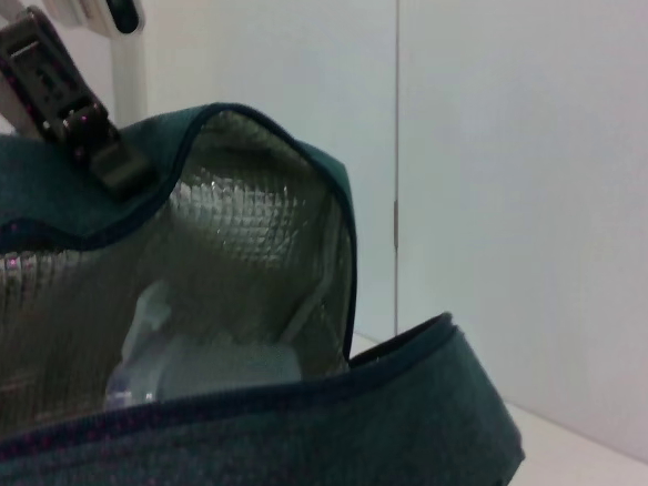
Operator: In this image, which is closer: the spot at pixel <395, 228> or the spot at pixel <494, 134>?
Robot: spot at pixel <494, 134>
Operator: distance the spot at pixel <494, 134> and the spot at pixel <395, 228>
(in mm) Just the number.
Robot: 141
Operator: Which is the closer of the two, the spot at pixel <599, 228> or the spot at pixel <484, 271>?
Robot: spot at pixel <599, 228>
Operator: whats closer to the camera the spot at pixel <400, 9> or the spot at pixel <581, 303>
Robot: spot at pixel <581, 303>
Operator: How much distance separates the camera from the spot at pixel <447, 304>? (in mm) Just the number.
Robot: 578
